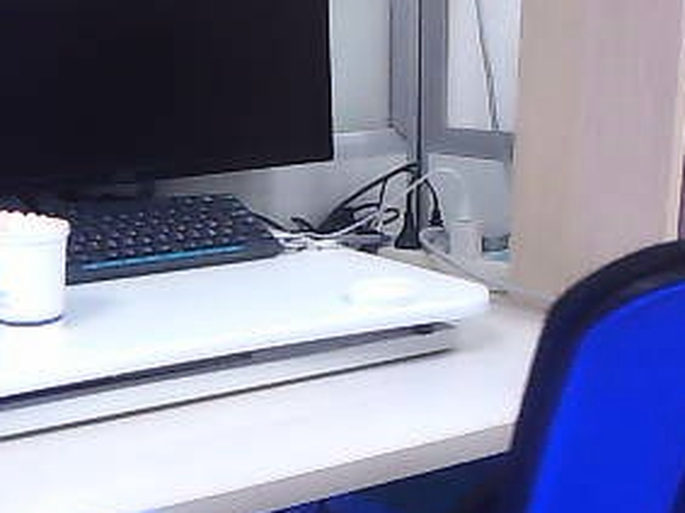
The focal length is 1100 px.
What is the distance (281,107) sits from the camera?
4.337 feet

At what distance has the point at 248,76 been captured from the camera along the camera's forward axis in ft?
4.25

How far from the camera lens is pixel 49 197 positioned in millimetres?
1244

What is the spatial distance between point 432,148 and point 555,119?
0.32 meters

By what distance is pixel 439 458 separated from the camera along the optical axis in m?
0.86

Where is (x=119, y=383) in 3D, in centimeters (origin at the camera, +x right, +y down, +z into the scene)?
(-18.2, 10.5, 88.6)

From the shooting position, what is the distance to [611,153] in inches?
46.64

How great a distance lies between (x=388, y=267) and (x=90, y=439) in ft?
1.45

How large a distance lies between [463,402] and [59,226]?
376 millimetres

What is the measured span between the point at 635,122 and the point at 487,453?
0.43m

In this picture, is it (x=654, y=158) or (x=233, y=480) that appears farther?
(x=654, y=158)

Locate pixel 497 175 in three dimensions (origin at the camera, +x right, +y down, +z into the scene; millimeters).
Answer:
(200, -105, 1491)

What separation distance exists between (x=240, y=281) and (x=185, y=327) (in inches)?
6.57

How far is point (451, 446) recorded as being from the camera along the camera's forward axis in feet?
2.84

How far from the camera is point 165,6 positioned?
4.055 ft

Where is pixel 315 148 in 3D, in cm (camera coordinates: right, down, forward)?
(-3.3, -13.1, 135.1)

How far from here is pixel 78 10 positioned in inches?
46.82

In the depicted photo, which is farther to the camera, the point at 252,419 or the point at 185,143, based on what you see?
the point at 185,143

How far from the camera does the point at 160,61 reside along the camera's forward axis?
1.24 metres

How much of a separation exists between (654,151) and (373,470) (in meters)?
0.49
